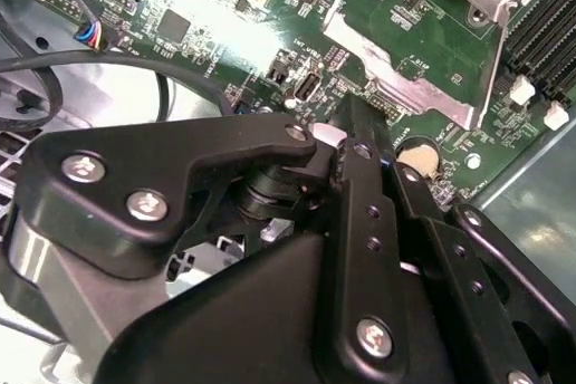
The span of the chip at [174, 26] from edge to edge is 0.4 inches.
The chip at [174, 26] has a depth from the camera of 7.2 inches.
